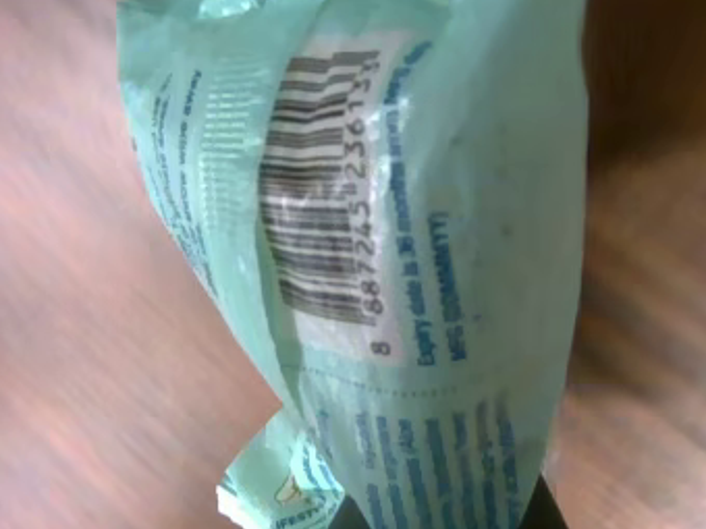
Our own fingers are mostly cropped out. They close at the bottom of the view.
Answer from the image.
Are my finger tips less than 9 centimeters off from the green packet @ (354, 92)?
Yes
